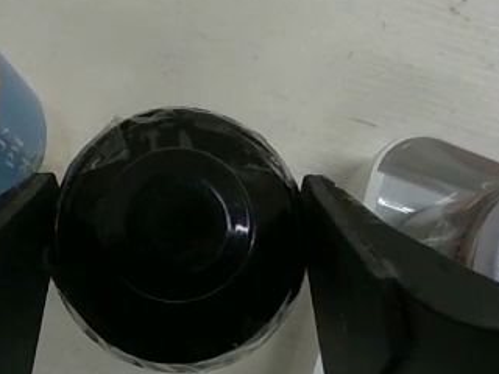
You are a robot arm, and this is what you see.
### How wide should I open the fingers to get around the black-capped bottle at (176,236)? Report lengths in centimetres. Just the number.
5.3

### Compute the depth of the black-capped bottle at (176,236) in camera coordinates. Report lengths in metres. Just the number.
0.122

